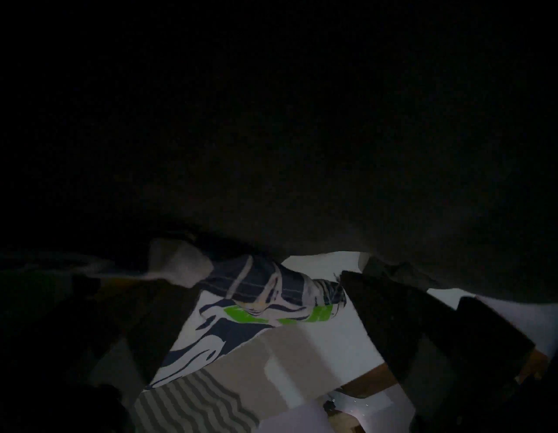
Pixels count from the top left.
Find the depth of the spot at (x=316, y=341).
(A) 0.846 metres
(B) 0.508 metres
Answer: B
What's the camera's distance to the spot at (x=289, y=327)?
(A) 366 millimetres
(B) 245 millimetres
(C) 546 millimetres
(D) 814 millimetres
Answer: C
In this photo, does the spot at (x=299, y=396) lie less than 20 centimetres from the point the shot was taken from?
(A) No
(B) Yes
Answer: A
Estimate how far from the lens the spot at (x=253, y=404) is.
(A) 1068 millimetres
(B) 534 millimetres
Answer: B
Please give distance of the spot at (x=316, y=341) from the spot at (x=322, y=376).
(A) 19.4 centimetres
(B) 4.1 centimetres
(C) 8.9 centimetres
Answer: C
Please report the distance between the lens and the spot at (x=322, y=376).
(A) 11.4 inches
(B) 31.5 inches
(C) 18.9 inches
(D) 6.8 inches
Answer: C
